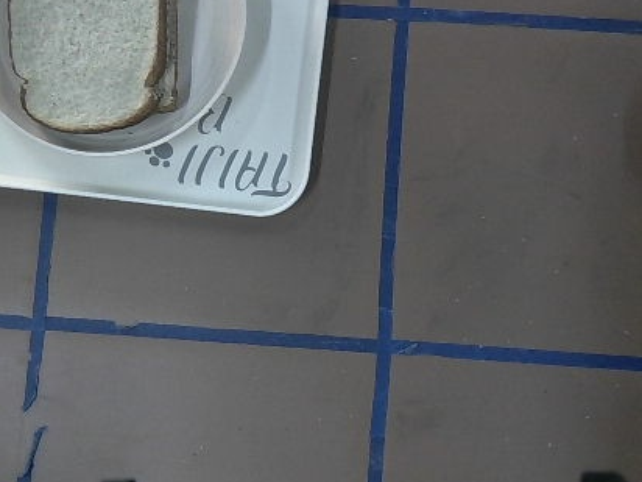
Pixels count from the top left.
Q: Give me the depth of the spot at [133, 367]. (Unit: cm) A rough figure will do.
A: 50 centimetres
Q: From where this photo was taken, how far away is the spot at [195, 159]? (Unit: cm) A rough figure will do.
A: 52 centimetres
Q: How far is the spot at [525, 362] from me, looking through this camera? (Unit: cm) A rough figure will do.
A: 51 centimetres
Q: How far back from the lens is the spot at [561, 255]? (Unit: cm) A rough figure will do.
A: 51 centimetres
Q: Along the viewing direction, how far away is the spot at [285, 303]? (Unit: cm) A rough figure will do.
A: 51 centimetres
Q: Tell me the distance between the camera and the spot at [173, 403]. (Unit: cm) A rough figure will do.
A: 50 centimetres
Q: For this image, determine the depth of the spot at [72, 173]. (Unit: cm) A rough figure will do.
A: 51 centimetres
